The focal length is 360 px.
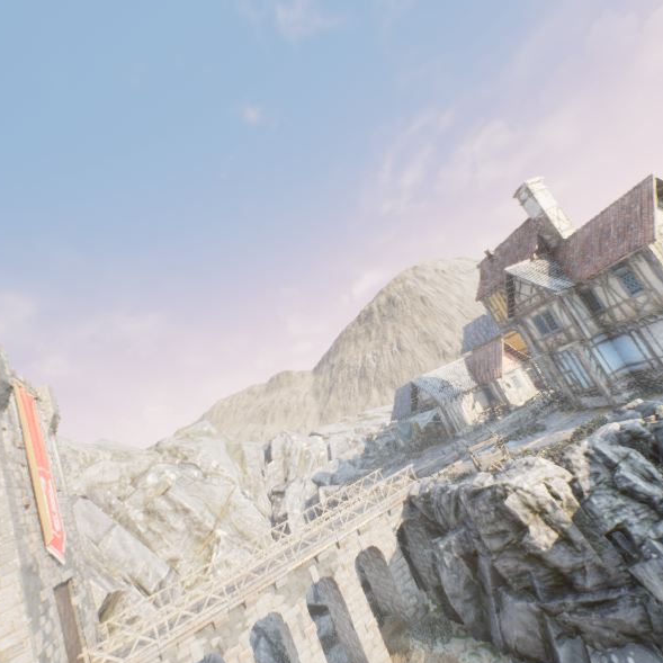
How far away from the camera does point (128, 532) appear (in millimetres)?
27039

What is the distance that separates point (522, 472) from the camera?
1563 cm

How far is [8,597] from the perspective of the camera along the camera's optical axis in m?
12.7

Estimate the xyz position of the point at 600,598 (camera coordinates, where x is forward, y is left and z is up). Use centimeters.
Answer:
(1329, -992, -987)

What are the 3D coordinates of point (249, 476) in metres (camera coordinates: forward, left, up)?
(39.26, 9.00, -15.99)

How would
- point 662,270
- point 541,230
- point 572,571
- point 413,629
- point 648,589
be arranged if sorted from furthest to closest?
point 541,230 → point 413,629 → point 662,270 → point 572,571 → point 648,589

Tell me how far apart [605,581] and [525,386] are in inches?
936

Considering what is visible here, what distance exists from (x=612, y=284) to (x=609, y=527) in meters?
12.6

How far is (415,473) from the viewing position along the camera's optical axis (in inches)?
1027

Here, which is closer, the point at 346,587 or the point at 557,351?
the point at 346,587

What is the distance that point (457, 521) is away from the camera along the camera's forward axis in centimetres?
1809

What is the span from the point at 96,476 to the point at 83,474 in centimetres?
108

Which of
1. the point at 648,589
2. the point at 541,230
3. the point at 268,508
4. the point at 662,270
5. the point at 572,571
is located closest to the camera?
the point at 648,589

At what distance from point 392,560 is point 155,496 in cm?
2233

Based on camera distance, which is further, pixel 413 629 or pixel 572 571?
pixel 413 629

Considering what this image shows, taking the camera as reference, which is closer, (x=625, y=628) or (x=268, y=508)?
(x=625, y=628)

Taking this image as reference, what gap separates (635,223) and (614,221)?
1630 millimetres

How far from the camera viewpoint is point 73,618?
1706cm

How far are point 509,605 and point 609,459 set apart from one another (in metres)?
7.50

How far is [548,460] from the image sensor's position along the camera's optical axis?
50.6 ft

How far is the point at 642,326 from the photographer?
19478mm

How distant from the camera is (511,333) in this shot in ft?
124

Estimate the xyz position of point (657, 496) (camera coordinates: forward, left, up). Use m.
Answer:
(13.16, -11.88, -6.05)
